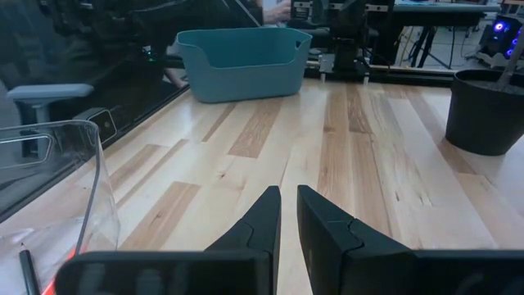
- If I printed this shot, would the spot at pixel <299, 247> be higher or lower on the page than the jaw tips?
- lower
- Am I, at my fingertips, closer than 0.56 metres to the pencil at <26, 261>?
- yes
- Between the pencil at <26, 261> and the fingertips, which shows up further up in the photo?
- the fingertips
